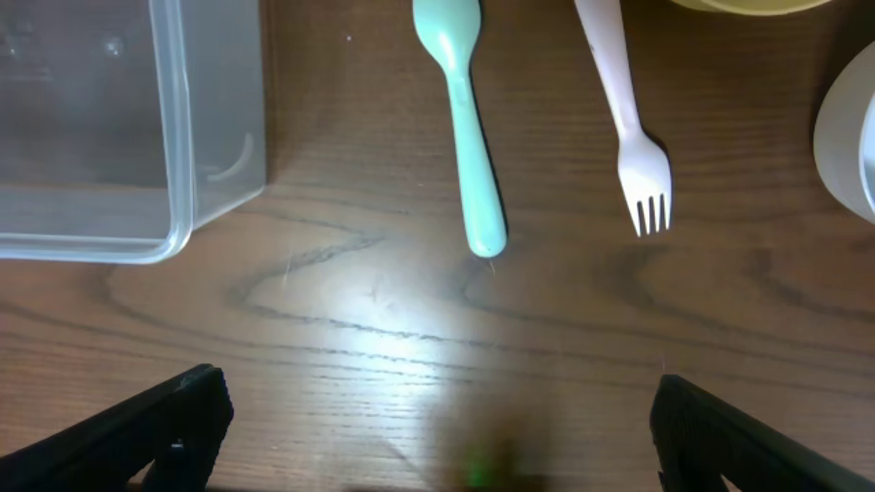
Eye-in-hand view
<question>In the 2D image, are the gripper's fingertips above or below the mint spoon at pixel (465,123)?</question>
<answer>Below.</answer>
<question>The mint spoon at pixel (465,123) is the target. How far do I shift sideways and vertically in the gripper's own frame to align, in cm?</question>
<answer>Right by 1.6 centimeters, up by 3.1 centimeters.</answer>
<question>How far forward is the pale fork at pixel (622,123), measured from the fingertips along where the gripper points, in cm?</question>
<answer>16.6 centimeters.</answer>
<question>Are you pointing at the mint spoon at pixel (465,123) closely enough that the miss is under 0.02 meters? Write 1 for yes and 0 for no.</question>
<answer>0</answer>
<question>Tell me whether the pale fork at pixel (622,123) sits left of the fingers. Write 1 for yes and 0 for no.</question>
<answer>0</answer>
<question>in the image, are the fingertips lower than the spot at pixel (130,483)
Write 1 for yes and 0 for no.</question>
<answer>0.</answer>
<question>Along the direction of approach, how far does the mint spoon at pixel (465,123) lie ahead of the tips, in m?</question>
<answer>0.173 meters.</answer>
